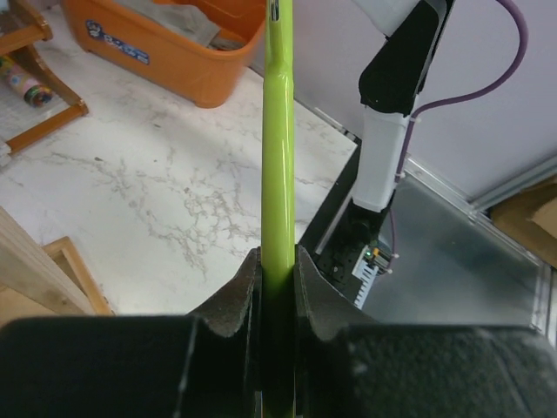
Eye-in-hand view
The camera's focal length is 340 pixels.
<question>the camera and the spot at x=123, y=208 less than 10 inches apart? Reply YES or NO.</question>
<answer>NO</answer>
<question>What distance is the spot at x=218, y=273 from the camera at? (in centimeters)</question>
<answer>Around 59.1 centimeters.</answer>
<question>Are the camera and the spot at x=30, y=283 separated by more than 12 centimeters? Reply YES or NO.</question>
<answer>YES</answer>
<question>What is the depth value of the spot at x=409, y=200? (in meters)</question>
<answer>0.801 meters from the camera.</answer>
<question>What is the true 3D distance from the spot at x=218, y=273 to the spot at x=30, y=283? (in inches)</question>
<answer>~15.3 inches</answer>
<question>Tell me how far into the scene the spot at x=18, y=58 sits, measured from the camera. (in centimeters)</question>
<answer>About 57.8 centimeters from the camera.</answer>
